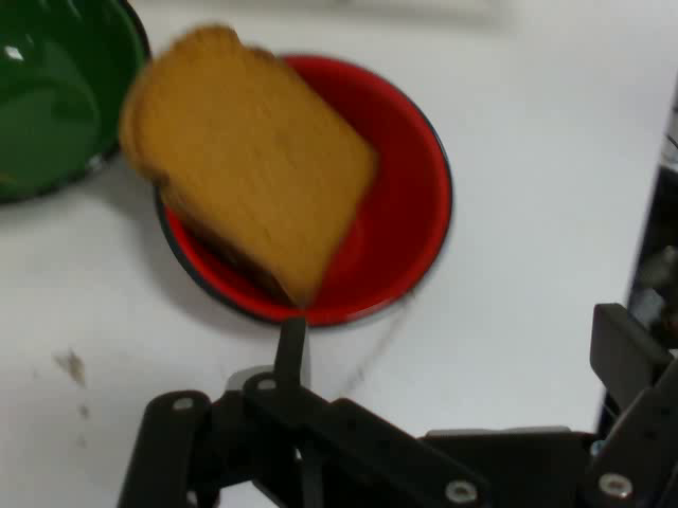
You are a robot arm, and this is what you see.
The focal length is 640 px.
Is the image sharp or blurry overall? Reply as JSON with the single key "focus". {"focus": "blurry"}
Guess how far the red bowl near [404, 201] is from the lens. I need it in cm. 38 centimeters
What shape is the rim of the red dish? The rim of the red dish is round.
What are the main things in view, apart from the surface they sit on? Bread, two bowls, black gripper
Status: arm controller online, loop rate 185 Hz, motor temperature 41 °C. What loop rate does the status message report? The reported loop rate is 185 Hz.
